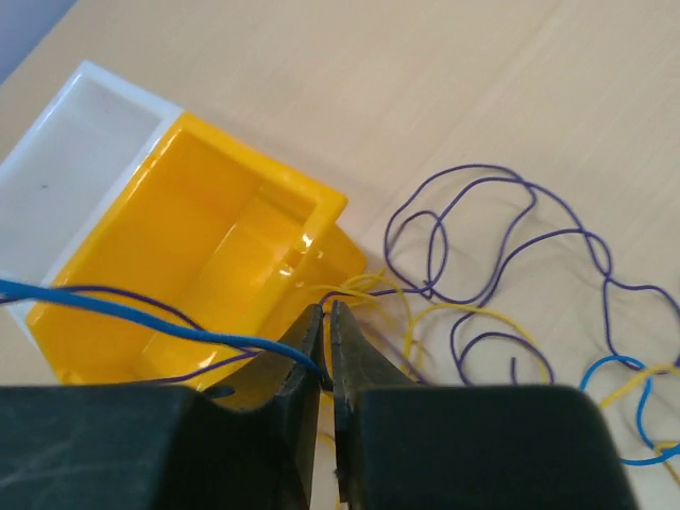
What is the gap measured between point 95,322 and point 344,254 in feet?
0.50

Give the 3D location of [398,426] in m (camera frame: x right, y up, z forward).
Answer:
(0.004, -0.013, 0.032)

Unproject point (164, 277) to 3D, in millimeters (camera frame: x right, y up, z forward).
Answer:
(-110, -12, 260)

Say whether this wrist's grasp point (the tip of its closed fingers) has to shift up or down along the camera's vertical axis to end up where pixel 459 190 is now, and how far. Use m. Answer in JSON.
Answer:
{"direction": "up", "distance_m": 0.058}

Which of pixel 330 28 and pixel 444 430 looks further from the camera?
pixel 330 28

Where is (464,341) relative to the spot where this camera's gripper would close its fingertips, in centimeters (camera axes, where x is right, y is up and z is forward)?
(6.7, -2.3, 6.4)

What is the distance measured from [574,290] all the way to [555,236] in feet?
0.10

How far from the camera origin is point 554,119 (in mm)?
236

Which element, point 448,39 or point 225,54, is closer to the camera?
point 448,39

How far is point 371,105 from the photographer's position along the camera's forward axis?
0.28 m

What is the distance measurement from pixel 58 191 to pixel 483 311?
35.1 cm

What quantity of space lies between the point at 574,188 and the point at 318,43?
218mm

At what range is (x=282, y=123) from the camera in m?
0.31

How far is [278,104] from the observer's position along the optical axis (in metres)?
0.32

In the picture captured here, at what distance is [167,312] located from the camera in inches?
10.57

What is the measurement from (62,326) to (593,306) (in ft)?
0.90

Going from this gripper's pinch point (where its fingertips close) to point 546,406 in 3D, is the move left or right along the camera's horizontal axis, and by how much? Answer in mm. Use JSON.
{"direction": "right", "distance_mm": 21}

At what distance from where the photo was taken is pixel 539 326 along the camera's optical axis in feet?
0.67

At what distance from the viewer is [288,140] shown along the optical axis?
299mm

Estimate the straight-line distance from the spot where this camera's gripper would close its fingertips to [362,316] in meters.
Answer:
0.09

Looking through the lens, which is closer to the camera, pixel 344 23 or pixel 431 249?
pixel 431 249

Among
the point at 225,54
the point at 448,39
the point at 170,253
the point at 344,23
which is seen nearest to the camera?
the point at 170,253

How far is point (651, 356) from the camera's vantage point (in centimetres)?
18.3

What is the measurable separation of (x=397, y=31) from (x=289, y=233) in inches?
6.56

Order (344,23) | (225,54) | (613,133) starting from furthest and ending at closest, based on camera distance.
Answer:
(225,54), (344,23), (613,133)

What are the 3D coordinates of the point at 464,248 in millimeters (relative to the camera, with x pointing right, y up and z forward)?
(67, 5, 229)

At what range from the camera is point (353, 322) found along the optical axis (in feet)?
0.40
